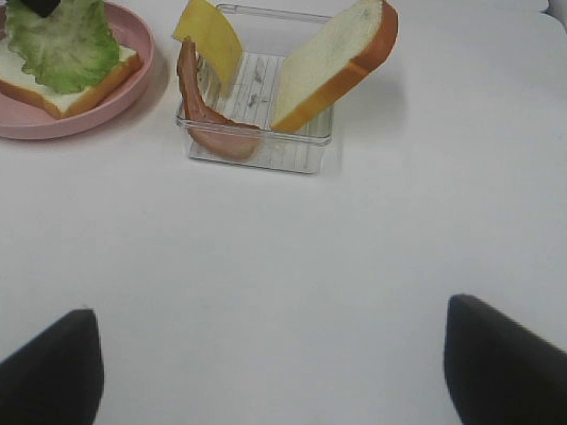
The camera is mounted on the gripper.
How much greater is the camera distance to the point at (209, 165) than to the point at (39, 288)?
Roughly 3.5 inches

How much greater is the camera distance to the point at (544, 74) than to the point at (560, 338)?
Roughly 7.8 inches

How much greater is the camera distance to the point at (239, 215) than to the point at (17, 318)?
Roughly 2.7 inches

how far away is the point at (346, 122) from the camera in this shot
Roughly 20.5 inches

